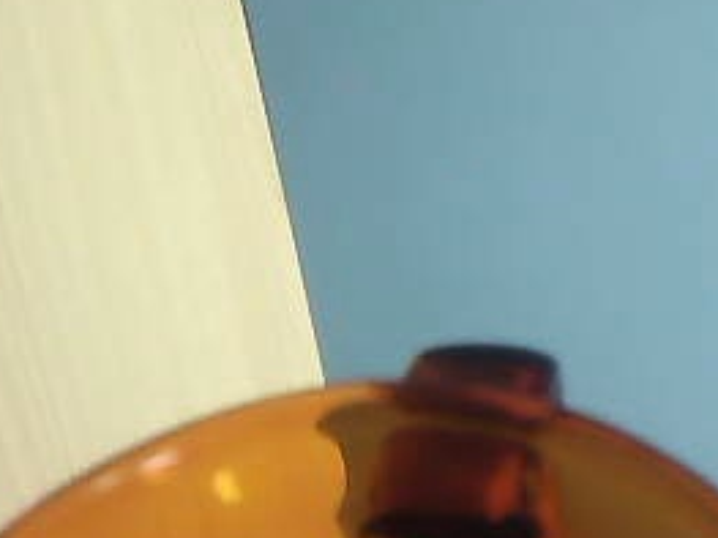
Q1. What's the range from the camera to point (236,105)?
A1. The depth is 21 in.

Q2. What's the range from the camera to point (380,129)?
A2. The depth is 21 in.

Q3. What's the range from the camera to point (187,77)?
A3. The depth is 20 in.

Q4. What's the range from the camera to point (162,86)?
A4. The depth is 19 in.

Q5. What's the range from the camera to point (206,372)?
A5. The depth is 19 in.

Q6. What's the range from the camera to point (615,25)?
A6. The depth is 19 in.

